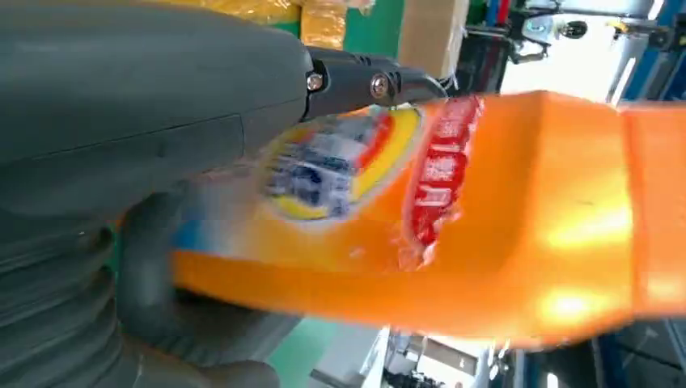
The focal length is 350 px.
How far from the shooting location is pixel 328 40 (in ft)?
1.729
